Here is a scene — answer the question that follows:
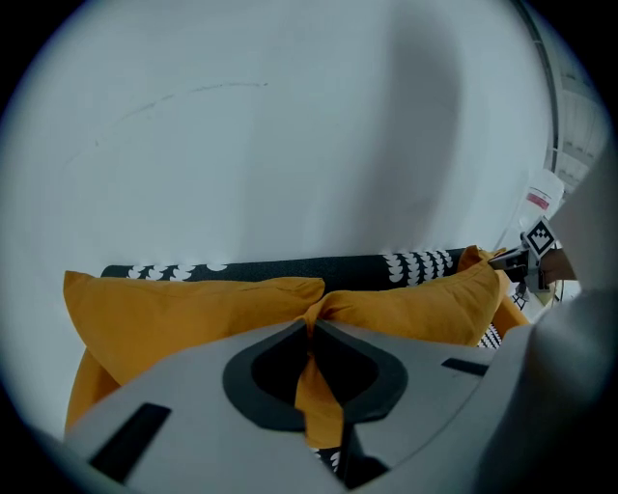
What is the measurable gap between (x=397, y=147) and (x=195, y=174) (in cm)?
33.6

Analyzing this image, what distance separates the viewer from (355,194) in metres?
0.247

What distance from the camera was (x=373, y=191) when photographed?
250 millimetres

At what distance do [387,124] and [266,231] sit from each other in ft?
0.916

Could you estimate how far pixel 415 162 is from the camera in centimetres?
22.8

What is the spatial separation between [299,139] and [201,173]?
0.506ft

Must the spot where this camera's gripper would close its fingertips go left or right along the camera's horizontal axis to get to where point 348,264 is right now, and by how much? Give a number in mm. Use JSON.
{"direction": "right", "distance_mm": 75}

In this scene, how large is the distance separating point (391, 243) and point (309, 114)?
321mm

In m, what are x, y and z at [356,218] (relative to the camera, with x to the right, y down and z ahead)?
(0.093, -0.056, 0.276)

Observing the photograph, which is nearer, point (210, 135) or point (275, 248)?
point (210, 135)

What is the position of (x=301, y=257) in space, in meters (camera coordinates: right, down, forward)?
(-0.016, 0.021, 0.301)

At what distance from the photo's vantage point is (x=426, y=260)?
0.357 meters

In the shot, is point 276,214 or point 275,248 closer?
point 276,214

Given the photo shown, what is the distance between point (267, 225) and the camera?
0.247m

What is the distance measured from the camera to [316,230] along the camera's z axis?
0.273 meters

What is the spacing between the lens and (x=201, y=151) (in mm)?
159

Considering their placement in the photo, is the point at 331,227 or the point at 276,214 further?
the point at 331,227

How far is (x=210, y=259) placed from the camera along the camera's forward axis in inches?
10.14

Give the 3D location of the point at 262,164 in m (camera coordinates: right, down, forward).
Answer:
(-0.069, -0.121, 0.191)

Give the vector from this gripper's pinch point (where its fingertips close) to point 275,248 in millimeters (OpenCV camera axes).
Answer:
(-73, -51, 166)

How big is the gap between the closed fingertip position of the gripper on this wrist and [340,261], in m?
0.207

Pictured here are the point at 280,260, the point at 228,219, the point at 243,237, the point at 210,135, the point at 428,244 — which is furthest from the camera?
the point at 428,244

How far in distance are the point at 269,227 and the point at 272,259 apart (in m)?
0.071

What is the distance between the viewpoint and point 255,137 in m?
0.168

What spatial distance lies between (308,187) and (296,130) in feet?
0.287

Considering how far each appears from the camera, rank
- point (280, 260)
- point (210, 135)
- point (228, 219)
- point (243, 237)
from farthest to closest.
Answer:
point (280, 260) > point (243, 237) > point (228, 219) > point (210, 135)
